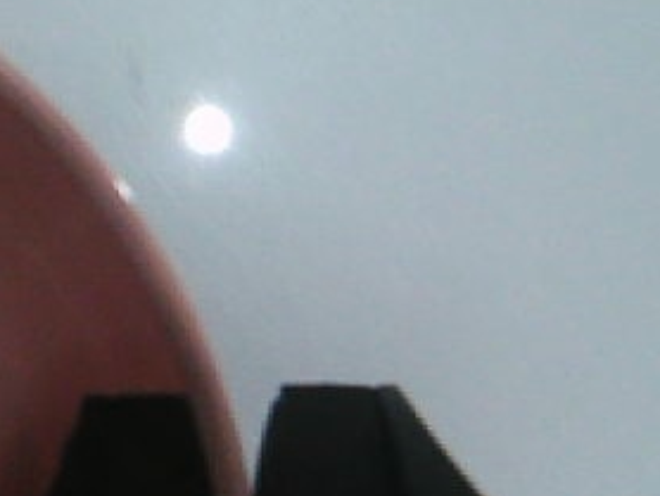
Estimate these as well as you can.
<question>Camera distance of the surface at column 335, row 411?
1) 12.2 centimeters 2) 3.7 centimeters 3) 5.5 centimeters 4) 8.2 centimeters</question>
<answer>1) 12.2 centimeters</answer>
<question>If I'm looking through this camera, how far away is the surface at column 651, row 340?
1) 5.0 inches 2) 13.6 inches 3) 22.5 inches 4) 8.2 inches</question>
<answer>2) 13.6 inches</answer>
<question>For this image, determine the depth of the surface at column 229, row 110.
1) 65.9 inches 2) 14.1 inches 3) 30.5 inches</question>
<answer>2) 14.1 inches</answer>
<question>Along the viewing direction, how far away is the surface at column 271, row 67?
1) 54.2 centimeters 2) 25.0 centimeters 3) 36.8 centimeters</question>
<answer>3) 36.8 centimeters</answer>
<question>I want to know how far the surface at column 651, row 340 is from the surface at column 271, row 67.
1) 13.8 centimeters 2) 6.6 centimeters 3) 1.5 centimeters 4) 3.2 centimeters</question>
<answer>1) 13.8 centimeters</answer>
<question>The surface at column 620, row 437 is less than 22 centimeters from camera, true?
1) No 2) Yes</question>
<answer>1) No</answer>
